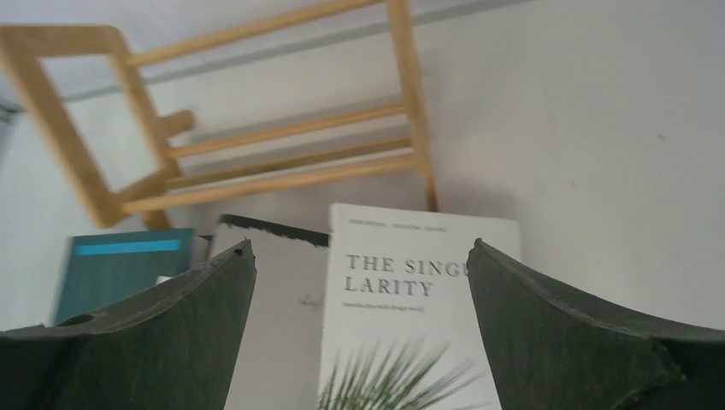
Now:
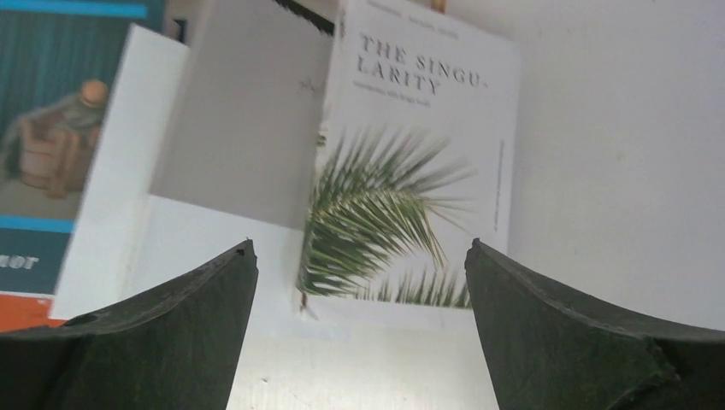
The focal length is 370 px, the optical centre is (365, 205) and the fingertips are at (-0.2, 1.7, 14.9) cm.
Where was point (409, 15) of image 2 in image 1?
[392, 223]
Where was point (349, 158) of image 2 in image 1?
[344, 384]
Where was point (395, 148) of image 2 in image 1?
[390, 364]
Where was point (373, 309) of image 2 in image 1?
out of view
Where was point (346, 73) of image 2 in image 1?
[335, 295]
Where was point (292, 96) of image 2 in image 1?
[293, 315]
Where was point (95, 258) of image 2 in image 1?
out of view
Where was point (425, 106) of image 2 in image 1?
[418, 311]
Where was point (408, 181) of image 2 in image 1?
[408, 398]
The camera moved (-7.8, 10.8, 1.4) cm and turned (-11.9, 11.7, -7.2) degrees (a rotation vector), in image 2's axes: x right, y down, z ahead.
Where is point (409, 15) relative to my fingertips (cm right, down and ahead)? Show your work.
In image 1: (392, 223)
Lens distortion: small
Corrected for the turn = (392, 223) rotated by (11.9, -11.7, 7.2) degrees = (318, 144)
Disparity in y = 144 - 15 = 129 px
Pixels from centre = 144 - 205 = -61 px
Depth = (focal length * move down - pixels from centre * move ahead) / disparity = (370 * 10.8 - (-61) * 1.4) / 129 = (3996 - (-85.4)) / 129 = 4081.4 / 129 = 31.6 cm
Right of the camera = (x - centre x) * depth / focal length = (409 - 365) * 31.6 / 370 = 3.8 cm
Down from the camera = (y - centre y) * depth / focal length = (15 - 205) * 31.6 / 370 = -16.2 cm
From the fingertips = (right, down, depth) - fingertips = (3.8, -16.2, 31.6) - (-0.2, 1.7, 14.9) = (4.0, -17.9, 16.7) cm
Between the fingers? no
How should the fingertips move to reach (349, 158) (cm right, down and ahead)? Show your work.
In image 1: (344, 384)
Lens distortion: small
Corrected for the turn = (344, 384) rotated by (11.9, -11.7, 7.2) degrees = (253, 293)
Disparity in y = 293 - 158 = 135 px
Pixels from centre = 293 - 205 = 88 px
Depth = (focal length * move down - pixels from centre * move ahead) / disparity = (370 * 10.8 - 88 * 1.4) / 135 = (3996 - 123.2) / 135 = 3872.8 / 135 = 28.7 cm
Right of the camera = (x - centre x) * depth / focal length = (349 - 365) * 28.7 / 370 = -1.2 cm
Down from the camera = (y - centre y) * depth / focal length = (158 - 205) * 28.7 / 370 = -3.6 cm
From the fingertips = (right, down, depth) - fingertips = (-1.2, -3.6, 28.7) - (-0.2, 1.7, 14.9) = (-1.0, -5.3, 13.8) cm
Between the fingers? no
